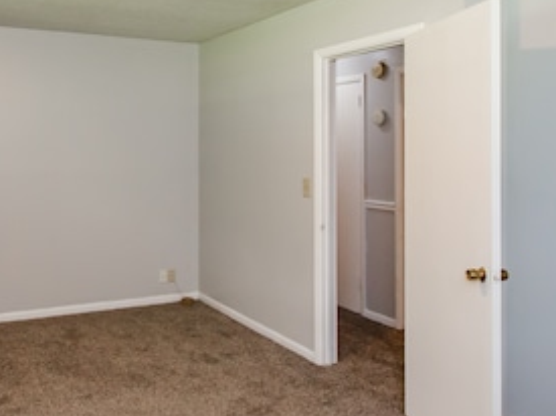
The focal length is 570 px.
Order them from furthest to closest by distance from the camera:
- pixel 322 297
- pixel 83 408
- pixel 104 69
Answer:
pixel 104 69 → pixel 322 297 → pixel 83 408

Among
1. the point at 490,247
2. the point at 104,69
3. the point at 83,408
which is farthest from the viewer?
the point at 104,69

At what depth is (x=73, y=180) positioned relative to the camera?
4.59 metres

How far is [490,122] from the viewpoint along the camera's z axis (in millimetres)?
2403

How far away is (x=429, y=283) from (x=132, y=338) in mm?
2213

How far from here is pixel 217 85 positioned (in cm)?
483

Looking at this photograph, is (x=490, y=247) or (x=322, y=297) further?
(x=322, y=297)

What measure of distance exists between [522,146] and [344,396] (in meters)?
1.63

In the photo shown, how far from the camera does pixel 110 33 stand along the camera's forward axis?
4.50m

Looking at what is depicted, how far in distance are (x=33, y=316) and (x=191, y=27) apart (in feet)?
8.61

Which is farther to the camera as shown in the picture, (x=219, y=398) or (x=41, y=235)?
(x=41, y=235)

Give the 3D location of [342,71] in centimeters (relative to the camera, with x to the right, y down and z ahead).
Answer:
(53, -119, 499)

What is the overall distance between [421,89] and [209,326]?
8.37 ft

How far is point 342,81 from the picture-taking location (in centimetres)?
500

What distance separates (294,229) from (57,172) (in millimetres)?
1999

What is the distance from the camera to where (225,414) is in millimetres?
3137

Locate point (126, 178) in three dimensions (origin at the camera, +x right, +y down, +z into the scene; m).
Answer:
(-1.33, -0.26, 4.85)

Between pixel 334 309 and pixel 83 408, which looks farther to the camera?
pixel 334 309

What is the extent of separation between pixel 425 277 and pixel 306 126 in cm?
130

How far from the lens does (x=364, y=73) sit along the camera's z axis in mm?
4820

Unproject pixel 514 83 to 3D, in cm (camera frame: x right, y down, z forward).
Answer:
(111, -62, 298)

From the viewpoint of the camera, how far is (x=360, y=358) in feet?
13.3

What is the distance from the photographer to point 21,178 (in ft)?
14.2
